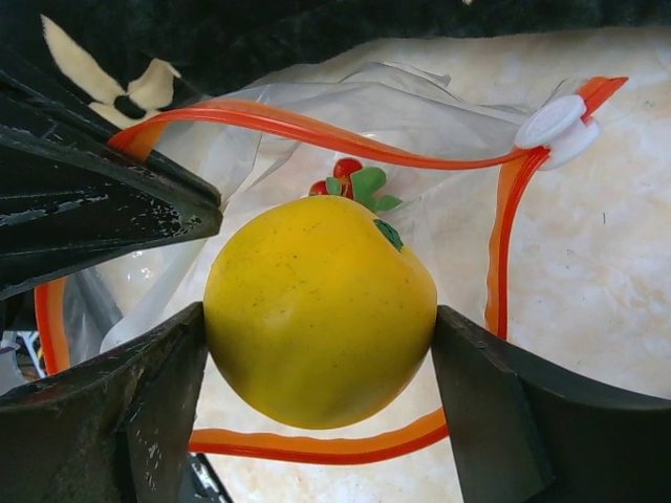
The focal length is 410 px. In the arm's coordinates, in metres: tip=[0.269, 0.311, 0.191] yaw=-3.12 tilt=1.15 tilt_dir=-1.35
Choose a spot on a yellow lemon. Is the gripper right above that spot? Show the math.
Yellow lemon: at (320, 303)
Spot straight below the gripper: (325, 310)
Gap right in the picture: about 0.014 m
Gap up in the picture: about -0.002 m
Picture right, in the arm's axes = (cos(yaw), sin(yaw)) = (cos(-3.12), sin(-3.12)) = (-1.000, -0.022)
Picture up, in the arm's axes = (-sin(yaw), cos(yaw)) = (0.022, -1.000)
Move = gap right * picture right + gap up * picture up = 0.014 * (-1.000, -0.022) + (-0.002) * (0.022, -1.000) = (-0.014, 0.002) m
Goal = tip + move = (0.269, 0.311) + (-0.014, 0.002) = (0.255, 0.313) m
Distance to move = sqrt((-0.014)^2 + 0.002^2) = 0.014 m
Lined up (within 0.02 m)? 0.014 < 0.02, so yes
